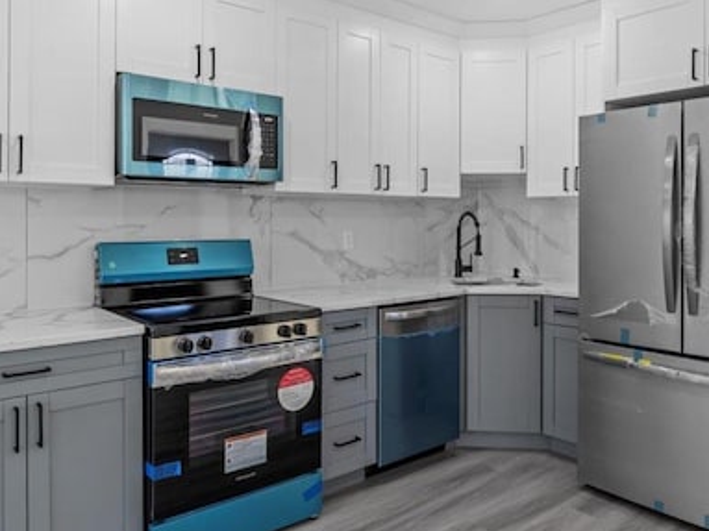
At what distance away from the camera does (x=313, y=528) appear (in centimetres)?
295

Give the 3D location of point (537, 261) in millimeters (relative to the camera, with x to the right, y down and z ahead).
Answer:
(1243, -32, 4476)

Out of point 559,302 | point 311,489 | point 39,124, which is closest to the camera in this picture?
point 39,124

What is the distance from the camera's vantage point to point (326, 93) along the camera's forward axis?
137 inches

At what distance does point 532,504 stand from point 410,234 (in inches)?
74.1

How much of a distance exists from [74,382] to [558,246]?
10.5 ft

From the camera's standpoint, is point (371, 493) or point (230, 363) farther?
point (371, 493)

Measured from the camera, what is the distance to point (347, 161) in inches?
142

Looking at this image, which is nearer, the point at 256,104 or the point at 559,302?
the point at 256,104

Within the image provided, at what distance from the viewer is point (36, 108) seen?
2.50m

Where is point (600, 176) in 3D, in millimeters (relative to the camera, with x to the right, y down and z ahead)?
(1201, -439, 3208)

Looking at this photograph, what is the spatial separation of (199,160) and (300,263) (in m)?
1.10

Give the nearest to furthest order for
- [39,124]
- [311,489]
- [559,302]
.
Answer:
[39,124] < [311,489] < [559,302]

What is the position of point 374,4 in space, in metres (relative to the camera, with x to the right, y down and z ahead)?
(0.12, -1.50, 3.64)

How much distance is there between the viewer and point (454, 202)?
15.4 feet

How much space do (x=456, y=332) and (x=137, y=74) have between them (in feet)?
7.30

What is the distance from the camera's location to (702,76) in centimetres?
304

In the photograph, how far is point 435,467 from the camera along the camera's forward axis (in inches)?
146

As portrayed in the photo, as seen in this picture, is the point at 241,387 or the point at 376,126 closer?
the point at 241,387

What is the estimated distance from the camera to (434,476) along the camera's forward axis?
357 cm

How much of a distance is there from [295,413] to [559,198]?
7.97 feet

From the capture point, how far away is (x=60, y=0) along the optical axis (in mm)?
2524

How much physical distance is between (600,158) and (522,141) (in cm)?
102
